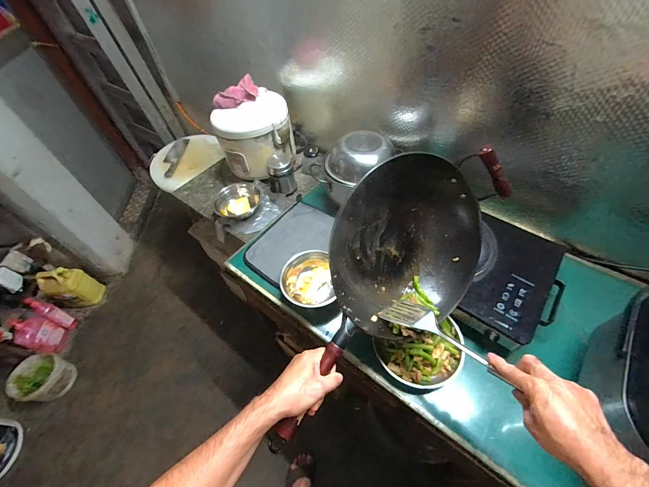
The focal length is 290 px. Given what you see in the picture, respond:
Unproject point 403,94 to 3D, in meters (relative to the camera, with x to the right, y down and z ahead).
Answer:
(0.227, -0.430, 0.829)

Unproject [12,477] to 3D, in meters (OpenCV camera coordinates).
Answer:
(-1.395, 1.045, 1.283)

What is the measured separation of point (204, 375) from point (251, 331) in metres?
0.310

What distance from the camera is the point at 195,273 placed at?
1.801 metres

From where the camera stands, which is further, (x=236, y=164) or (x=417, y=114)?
(x=236, y=164)

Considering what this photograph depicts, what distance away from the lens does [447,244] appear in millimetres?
636

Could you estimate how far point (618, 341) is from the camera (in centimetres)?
49.7

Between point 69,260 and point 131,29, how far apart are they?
1.340 m

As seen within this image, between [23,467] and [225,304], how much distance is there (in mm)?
1092

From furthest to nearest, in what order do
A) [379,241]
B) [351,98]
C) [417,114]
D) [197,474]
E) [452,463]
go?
[452,463]
[351,98]
[417,114]
[379,241]
[197,474]

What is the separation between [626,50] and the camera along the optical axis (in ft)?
1.672

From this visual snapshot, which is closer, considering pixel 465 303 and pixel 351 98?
pixel 465 303

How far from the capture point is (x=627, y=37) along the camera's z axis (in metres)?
0.499

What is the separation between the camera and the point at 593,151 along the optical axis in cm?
64.2

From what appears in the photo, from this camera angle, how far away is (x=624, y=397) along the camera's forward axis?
425 millimetres

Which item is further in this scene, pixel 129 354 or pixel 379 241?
pixel 129 354

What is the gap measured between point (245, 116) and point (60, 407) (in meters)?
1.686

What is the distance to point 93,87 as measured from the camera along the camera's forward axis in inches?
78.95

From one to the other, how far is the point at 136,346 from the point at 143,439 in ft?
1.582

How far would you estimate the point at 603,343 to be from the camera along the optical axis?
54.1 cm

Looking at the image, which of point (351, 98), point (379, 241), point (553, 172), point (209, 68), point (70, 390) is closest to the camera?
point (379, 241)

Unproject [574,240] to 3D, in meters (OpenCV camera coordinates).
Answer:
(0.712, -0.010, 0.823)

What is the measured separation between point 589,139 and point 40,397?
2260 millimetres
